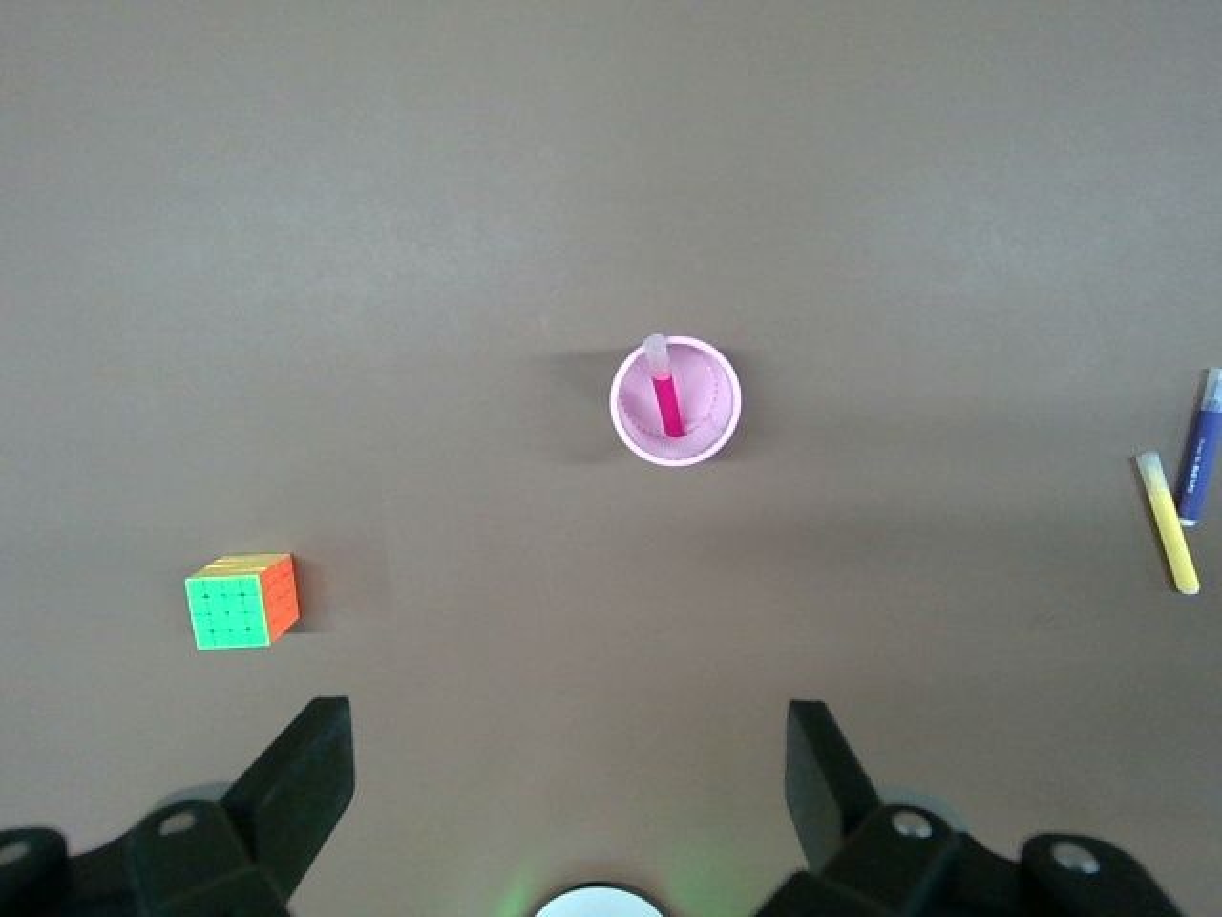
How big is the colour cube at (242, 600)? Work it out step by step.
True span ≈ 7.5 cm
Endpoints: (239, 557), (246, 647)
Apparent span = √((246 − 239)² + (647 − 557)²) = 90 px
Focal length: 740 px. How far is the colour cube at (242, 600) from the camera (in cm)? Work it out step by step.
Distance = focal length × true span ÷ apparent span = 740 × 7.5 ÷ 90 = 61.7 cm
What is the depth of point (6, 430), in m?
0.620
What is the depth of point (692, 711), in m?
0.660
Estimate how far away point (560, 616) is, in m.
0.645
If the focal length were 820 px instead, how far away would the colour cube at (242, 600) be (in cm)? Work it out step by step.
Distance = focal length × true span ÷ apparent span = 820 × 7.5 ÷ 90 = 68.3 cm
